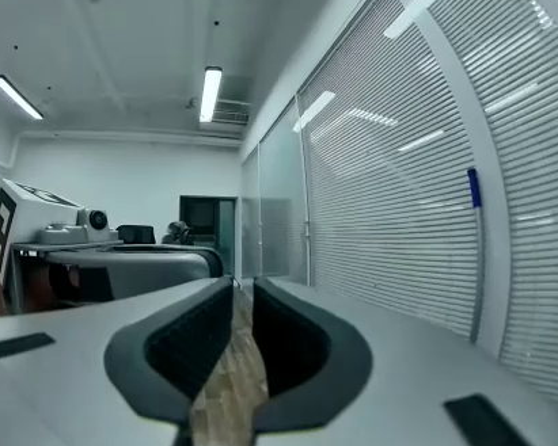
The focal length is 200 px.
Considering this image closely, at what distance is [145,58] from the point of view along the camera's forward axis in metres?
2.02

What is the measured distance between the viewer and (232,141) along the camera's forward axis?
405.6 centimetres

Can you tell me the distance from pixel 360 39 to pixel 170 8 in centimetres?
240.9

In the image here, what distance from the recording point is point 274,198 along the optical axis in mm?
2490

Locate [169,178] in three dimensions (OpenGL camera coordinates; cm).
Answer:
(-230.6, 87.5, -379.7)

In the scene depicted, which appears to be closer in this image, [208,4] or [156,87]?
[208,4]

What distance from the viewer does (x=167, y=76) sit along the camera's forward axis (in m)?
2.53

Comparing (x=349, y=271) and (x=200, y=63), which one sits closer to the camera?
(x=349, y=271)

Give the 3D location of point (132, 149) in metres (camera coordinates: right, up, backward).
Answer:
(-3.104, 1.442, -3.402)

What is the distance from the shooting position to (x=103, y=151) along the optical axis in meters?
3.11

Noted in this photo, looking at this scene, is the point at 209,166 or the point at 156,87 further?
the point at 209,166

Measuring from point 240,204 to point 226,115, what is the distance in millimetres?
1926

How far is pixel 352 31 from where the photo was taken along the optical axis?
992 millimetres

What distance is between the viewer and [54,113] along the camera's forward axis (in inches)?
91.24

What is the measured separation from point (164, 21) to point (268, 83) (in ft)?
5.70

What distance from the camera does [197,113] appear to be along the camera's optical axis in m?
3.77

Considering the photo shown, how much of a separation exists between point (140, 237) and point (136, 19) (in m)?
2.79

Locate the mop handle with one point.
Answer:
[473,190]
